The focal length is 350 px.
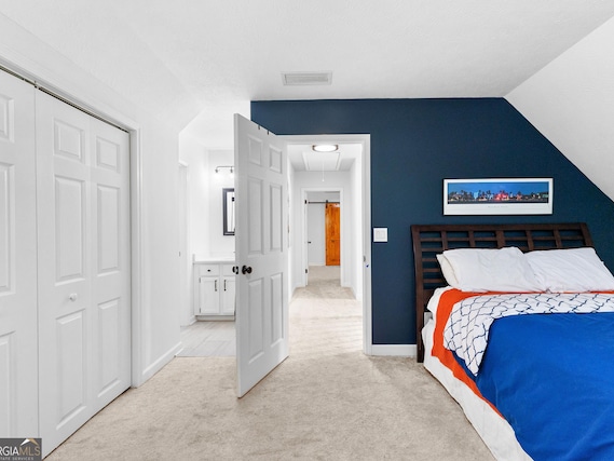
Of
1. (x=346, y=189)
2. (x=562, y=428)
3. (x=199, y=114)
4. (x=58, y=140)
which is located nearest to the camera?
(x=562, y=428)

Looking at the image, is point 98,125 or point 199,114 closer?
point 98,125

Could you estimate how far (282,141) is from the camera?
11.2 ft

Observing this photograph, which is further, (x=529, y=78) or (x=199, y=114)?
(x=199, y=114)

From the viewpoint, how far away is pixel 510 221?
342 cm

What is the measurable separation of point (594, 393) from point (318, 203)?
9.91m

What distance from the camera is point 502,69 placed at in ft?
9.33

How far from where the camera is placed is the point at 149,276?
9.93 ft

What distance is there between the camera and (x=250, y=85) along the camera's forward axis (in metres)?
3.21

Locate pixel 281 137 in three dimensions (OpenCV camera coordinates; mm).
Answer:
(-250, -911, 3448)

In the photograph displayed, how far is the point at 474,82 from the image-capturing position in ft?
10.2

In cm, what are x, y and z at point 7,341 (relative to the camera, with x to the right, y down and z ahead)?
(-145, 54, 174)

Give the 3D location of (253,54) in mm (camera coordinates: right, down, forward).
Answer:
(-406, -1333, 2668)

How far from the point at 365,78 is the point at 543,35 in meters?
1.31

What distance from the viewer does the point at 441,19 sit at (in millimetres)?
2186

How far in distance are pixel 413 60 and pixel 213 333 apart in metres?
3.62

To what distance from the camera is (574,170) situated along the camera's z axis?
3.39 metres

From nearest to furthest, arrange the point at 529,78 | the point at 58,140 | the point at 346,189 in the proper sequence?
the point at 58,140, the point at 529,78, the point at 346,189

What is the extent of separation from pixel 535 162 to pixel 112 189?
3812 millimetres

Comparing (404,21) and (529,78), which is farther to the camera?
(529,78)

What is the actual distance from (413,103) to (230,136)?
2.45 m

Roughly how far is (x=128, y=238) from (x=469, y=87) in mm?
3276

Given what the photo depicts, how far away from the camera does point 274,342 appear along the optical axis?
320 cm
